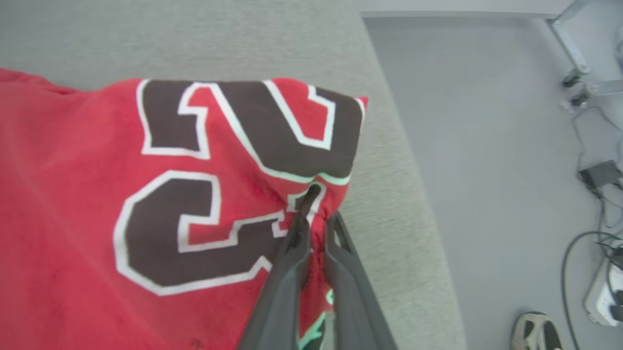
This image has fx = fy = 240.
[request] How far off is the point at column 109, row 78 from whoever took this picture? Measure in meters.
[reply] 0.166m.
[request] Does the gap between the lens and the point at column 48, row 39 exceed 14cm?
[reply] Yes.
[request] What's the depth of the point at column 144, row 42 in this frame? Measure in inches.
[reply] The point at column 144, row 42 sits about 7.2in away.
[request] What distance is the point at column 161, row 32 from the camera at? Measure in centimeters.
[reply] Around 18.9cm.
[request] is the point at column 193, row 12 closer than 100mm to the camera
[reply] No.
